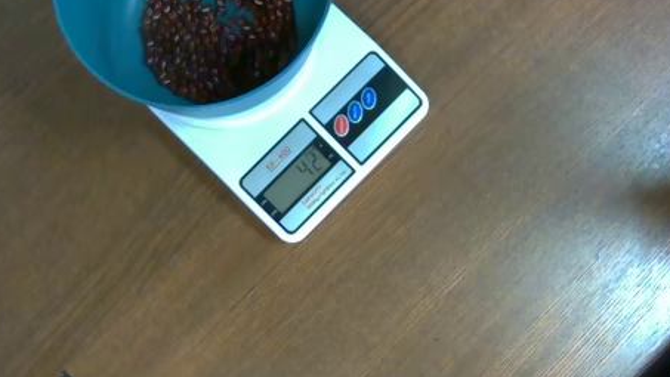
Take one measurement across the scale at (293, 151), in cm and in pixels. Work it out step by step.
True size: about 15.2 cm
Edges: (222, 180), (366, 36)
Size in the image = sqrt((366 - 222)^2 + (180 - 36)^2) = 204 px
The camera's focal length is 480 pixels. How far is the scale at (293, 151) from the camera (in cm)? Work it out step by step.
Depth = focal length * true size / size in the image = 480 * 15.2 / 204 = 35.8 cm
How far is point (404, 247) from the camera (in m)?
0.37
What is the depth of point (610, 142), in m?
0.37
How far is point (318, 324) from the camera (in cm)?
36.1
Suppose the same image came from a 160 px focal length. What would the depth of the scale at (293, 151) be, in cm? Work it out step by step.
Depth = focal length * true size / size in the image = 160 * 15.2 / 204 = 11.9 cm
